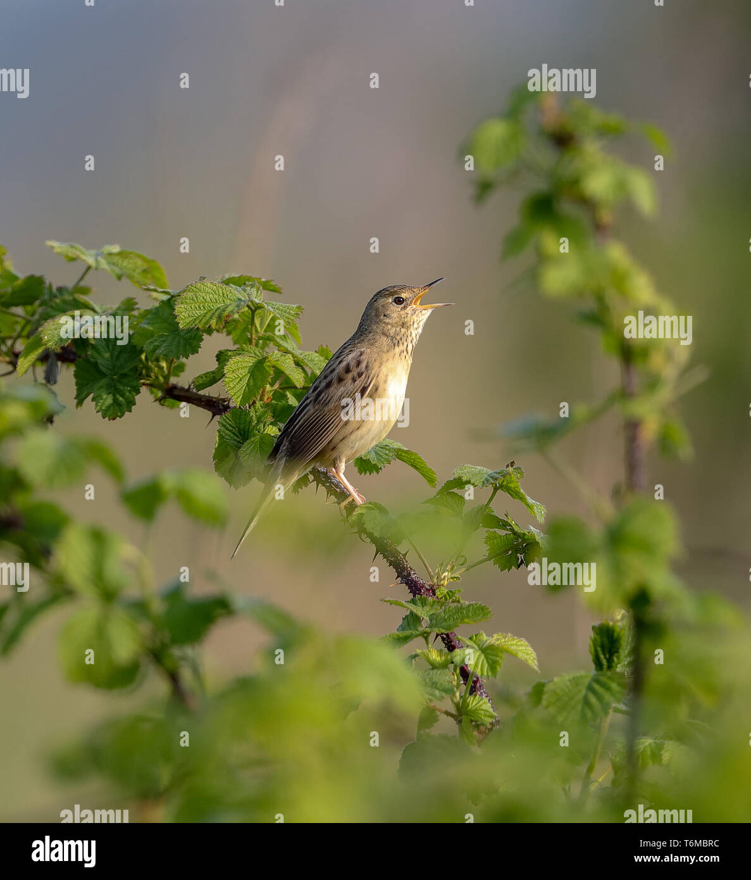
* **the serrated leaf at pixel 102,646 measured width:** 1.2 inches.
